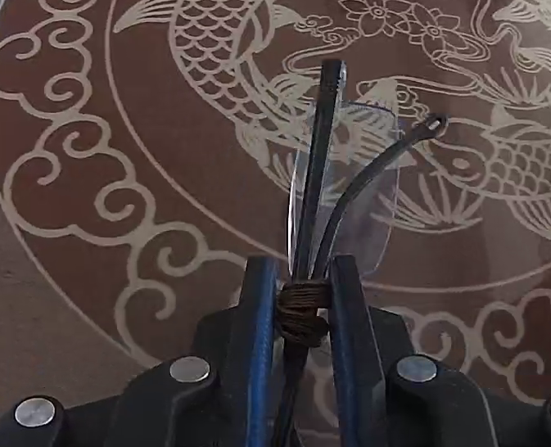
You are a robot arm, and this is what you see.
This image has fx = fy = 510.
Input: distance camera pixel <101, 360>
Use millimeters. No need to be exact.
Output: 147 mm
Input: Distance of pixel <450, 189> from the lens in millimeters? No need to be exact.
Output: 183 mm
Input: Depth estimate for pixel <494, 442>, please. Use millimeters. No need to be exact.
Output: 66 mm
